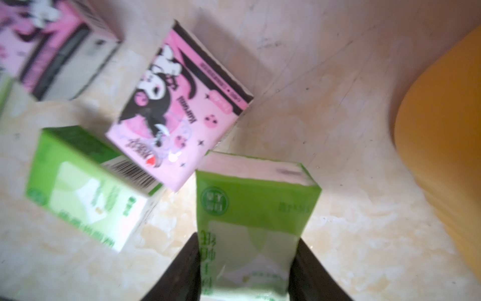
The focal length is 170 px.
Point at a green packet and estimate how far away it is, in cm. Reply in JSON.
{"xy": [87, 183], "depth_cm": 9.9}
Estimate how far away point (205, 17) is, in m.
0.097
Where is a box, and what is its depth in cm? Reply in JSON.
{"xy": [59, 43], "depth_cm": 8.3}
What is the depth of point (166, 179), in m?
0.099
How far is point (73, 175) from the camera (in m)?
0.098
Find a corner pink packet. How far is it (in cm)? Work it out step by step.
Pixel: (188, 101)
Edges: (132, 159), (215, 59)
Apparent size = √((215 - 132)² + (159 - 59)²) = 130 px
True size ≈ 6.9 cm
Distance from the camera = focal length × true size / apparent size = 170 × 6.9 / 130 = 9.0 cm
